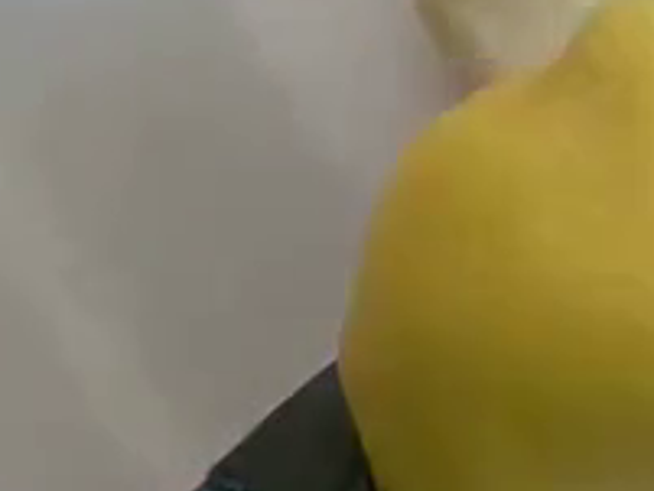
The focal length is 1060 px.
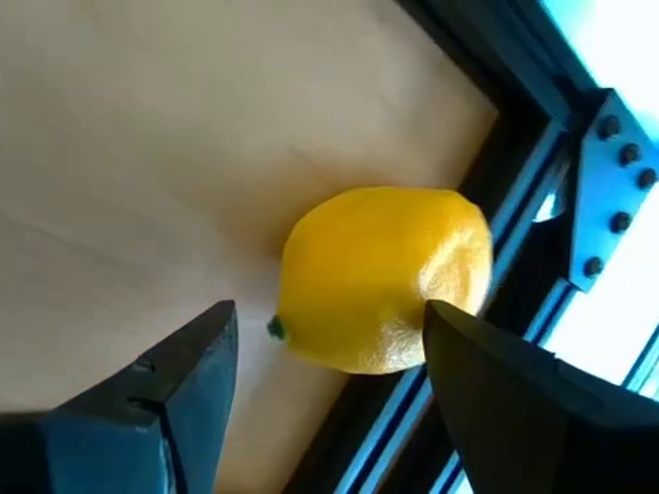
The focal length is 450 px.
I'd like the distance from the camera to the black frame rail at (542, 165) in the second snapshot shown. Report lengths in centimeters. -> Approx. 16.0 centimeters.
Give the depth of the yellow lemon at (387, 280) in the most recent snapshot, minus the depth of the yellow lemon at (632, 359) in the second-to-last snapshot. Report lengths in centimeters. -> 3.7 centimeters.
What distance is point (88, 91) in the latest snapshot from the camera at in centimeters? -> Approx. 9.6 centimeters.
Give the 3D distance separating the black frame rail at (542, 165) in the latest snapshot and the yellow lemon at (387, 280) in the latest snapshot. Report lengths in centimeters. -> Approx. 8.7 centimeters.
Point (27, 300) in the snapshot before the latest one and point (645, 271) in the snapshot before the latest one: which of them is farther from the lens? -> Point (27, 300) in the snapshot before the latest one.
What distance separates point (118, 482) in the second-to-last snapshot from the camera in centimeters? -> Approx. 18.7 centimeters.
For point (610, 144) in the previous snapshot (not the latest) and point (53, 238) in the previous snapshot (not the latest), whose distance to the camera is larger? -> Point (53, 238) in the previous snapshot (not the latest).
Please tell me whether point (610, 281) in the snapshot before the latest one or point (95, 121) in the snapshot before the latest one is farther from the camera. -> Point (95, 121) in the snapshot before the latest one.
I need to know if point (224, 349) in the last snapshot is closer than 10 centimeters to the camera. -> Yes.
